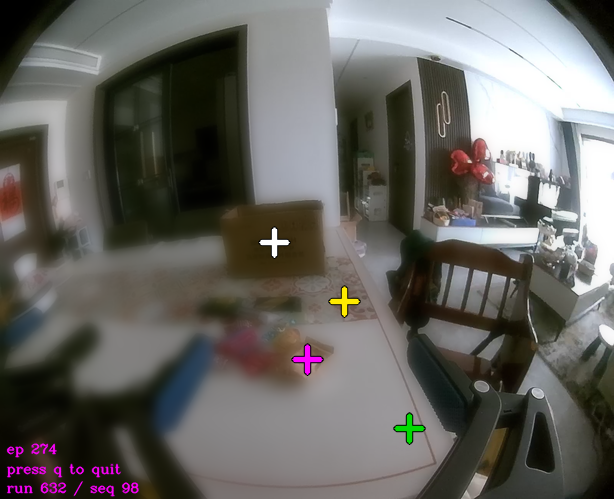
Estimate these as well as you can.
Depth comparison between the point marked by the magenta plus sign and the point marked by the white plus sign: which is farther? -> point marked by the white plus sign
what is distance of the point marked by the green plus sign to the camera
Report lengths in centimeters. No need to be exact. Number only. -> 20
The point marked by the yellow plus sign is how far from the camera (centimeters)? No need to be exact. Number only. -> 44
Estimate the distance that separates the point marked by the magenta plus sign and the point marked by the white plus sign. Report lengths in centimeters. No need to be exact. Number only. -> 29
